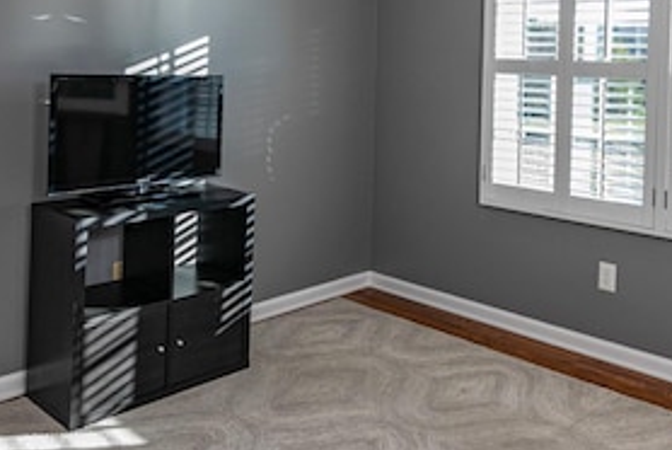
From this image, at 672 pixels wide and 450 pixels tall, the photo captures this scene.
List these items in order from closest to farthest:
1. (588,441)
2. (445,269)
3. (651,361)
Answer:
1. (588,441)
2. (651,361)
3. (445,269)

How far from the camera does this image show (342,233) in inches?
192

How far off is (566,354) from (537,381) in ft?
1.36

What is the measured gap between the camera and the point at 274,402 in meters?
3.47

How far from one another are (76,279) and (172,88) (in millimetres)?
905

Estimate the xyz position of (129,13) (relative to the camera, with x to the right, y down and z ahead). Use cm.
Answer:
(-89, -93, 367)

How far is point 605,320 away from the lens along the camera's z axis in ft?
12.7

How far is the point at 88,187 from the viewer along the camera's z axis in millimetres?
3436

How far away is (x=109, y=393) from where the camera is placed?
3.36m

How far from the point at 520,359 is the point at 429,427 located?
86 centimetres

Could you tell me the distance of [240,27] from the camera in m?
4.13

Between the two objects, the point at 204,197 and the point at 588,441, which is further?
the point at 204,197

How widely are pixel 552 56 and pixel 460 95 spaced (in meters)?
0.65

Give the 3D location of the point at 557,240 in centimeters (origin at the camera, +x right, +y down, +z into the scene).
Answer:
(112, 8, 404)

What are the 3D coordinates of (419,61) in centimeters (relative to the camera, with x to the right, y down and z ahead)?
(48, -94, 462)

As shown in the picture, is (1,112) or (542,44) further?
(542,44)

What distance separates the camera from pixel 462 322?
4440mm

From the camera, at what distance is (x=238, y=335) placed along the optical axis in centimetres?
378

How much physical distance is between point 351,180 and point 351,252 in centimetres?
44

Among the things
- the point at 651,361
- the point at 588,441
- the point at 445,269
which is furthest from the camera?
the point at 445,269

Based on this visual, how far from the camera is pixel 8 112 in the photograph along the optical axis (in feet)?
11.1

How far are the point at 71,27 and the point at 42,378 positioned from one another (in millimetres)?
1416

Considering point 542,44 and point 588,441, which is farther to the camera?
point 542,44
